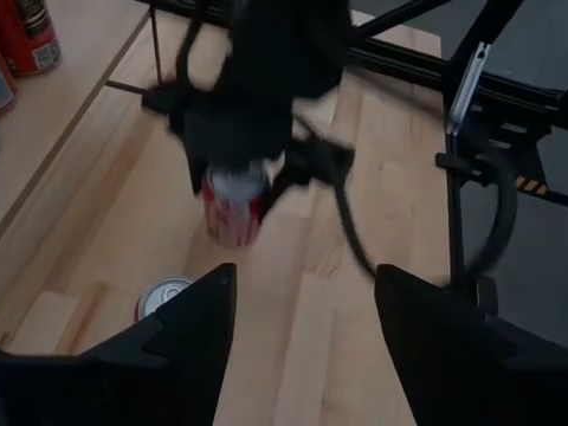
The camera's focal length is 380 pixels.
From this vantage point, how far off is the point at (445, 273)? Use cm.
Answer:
51.4
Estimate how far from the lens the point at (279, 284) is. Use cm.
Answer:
45.9
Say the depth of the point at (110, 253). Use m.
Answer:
0.437
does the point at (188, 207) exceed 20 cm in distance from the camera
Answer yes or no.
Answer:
yes
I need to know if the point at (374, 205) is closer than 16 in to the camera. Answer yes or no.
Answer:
no
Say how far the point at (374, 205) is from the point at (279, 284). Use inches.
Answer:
7.5
